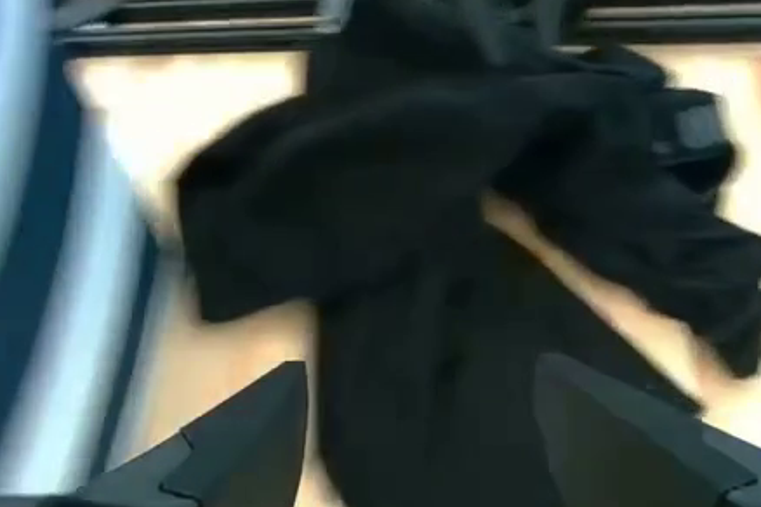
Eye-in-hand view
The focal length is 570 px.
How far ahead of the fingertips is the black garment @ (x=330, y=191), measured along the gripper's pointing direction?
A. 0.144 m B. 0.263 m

B

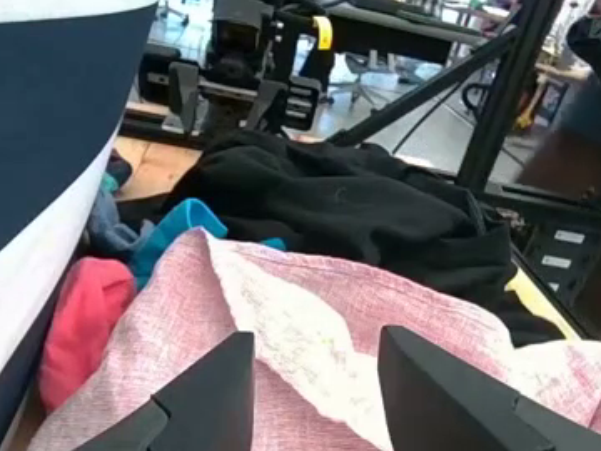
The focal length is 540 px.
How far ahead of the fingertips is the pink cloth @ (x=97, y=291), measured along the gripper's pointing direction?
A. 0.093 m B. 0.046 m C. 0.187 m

C

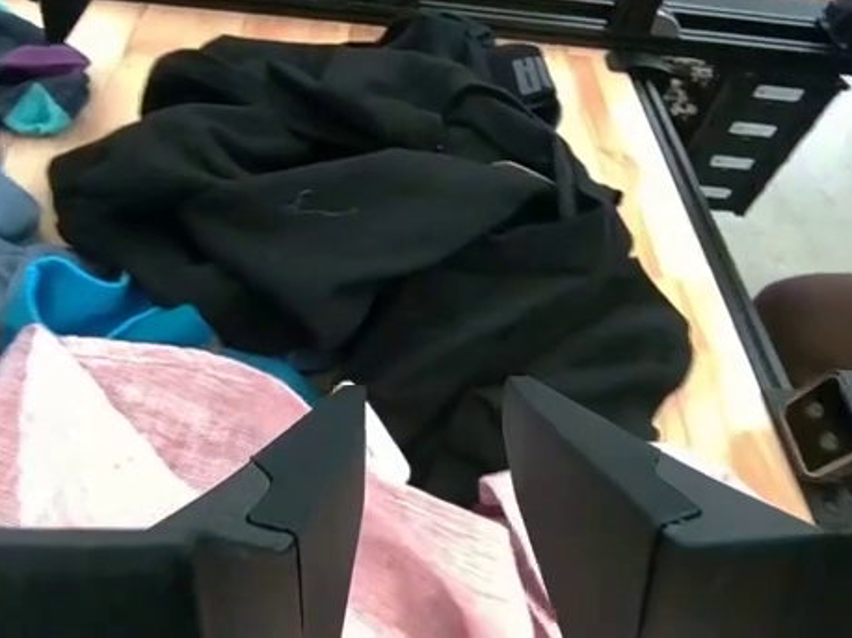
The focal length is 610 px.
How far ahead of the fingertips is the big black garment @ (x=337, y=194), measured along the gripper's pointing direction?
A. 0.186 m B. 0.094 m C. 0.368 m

A

